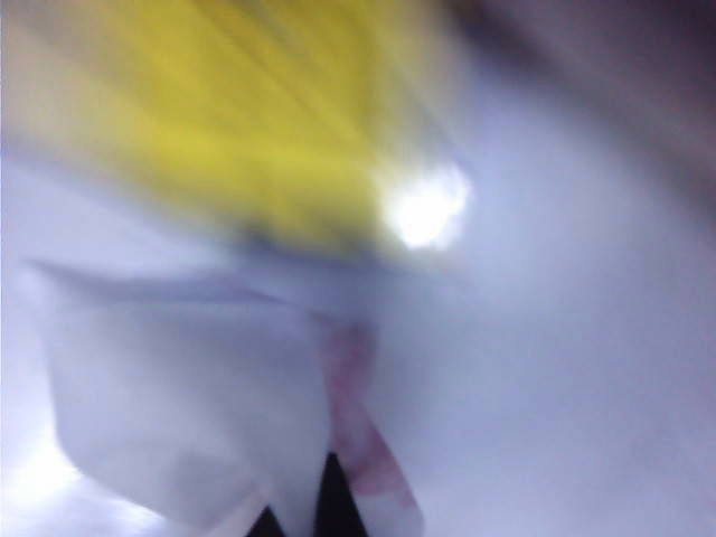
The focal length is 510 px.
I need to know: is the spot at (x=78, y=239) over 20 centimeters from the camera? No
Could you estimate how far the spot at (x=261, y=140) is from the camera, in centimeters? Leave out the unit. 14.1
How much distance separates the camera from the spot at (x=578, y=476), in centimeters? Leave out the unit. 14.0
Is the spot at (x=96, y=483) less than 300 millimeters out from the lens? Yes
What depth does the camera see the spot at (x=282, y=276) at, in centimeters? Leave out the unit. 14.3
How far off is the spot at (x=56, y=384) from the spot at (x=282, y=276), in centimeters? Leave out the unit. 7.2
